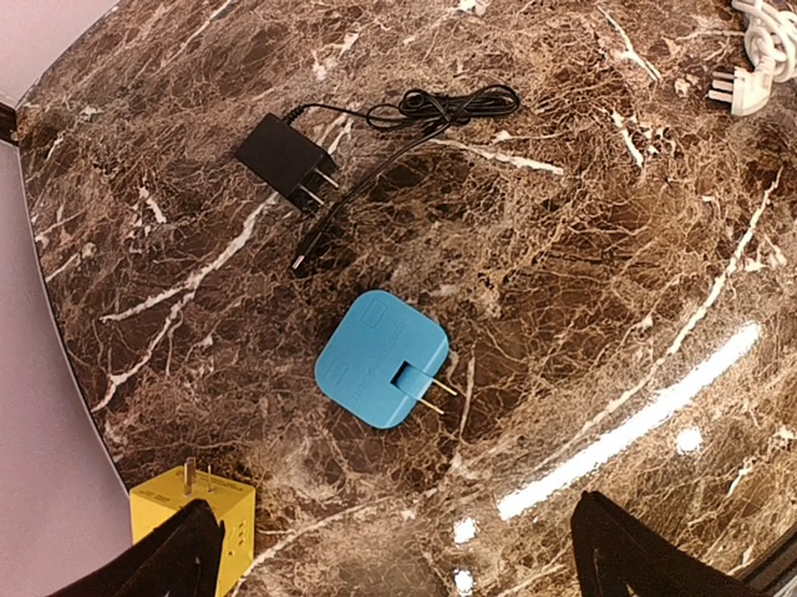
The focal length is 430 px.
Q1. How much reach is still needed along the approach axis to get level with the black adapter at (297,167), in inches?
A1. 6.8 in

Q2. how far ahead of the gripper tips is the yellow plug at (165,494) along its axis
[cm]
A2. 7.8 cm

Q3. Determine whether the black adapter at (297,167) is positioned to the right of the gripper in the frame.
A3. nope

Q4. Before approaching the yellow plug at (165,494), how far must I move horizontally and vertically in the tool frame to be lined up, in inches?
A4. left by 5.1 in, then down by 3.8 in

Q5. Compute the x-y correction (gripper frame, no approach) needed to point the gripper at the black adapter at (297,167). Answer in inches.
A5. left by 2.1 in, then up by 2.5 in

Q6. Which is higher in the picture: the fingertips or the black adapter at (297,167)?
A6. the black adapter at (297,167)

